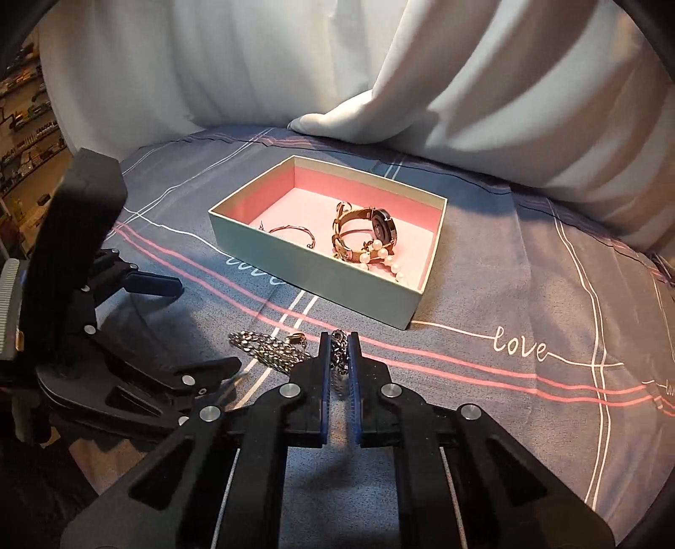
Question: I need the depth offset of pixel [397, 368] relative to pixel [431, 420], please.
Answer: around 11.5 centimetres

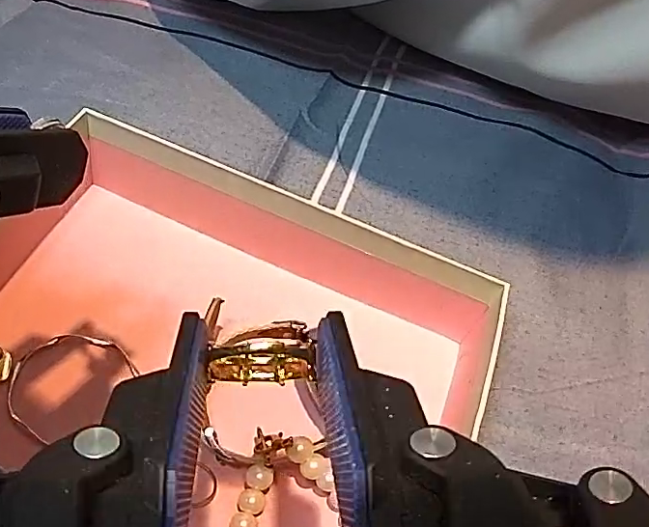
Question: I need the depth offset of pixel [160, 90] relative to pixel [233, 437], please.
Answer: around 10.3 centimetres

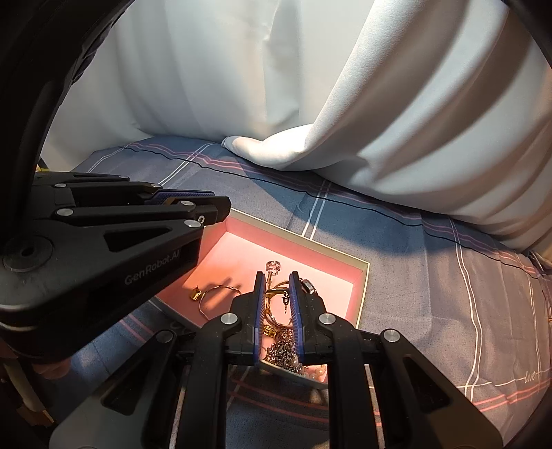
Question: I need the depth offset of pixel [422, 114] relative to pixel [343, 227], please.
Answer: around -15.4 centimetres

